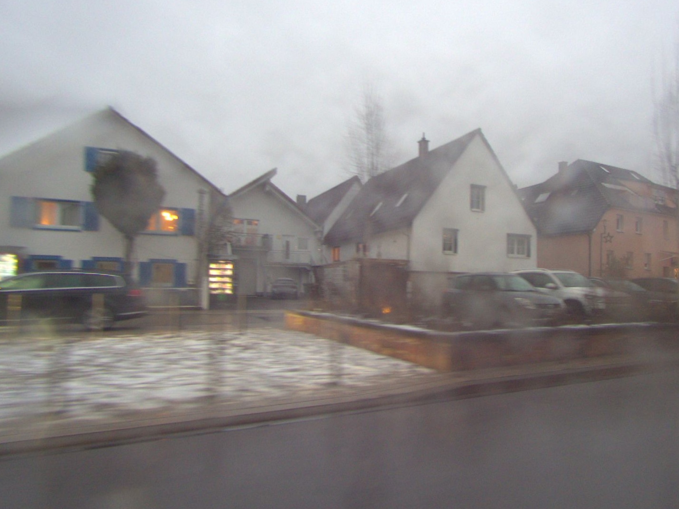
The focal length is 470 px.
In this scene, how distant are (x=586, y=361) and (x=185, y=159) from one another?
60.0 ft

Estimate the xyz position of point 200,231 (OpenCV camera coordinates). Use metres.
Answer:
(-6.12, -0.95, 21.07)

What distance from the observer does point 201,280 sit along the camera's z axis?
20878mm

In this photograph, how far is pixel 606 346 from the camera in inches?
304

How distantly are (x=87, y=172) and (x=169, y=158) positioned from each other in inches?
124

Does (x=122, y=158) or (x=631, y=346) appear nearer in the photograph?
(x=631, y=346)

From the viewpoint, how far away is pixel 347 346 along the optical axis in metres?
8.31

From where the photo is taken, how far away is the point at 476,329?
6871 millimetres

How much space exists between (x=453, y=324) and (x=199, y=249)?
16.0 metres

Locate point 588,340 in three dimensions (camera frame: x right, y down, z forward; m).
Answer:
(4.17, 1.38, 7.52)

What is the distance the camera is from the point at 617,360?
7.02 m

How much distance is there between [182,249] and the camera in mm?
20825

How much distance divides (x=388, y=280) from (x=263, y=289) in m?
26.1

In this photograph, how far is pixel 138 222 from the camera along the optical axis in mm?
18708

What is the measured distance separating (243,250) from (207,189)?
579 inches

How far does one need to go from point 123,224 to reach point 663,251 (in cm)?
3897

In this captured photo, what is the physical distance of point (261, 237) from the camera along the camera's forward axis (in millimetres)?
35777

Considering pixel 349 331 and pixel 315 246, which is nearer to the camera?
pixel 349 331

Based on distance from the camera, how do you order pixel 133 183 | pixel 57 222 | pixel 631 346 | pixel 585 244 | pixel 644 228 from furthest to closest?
1. pixel 644 228
2. pixel 585 244
3. pixel 57 222
4. pixel 133 183
5. pixel 631 346

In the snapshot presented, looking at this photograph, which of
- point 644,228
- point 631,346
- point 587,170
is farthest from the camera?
point 587,170

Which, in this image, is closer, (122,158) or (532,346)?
(532,346)

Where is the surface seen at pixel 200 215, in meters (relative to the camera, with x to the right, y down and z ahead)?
(-6.06, -1.61, 21.02)

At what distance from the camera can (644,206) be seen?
116 feet
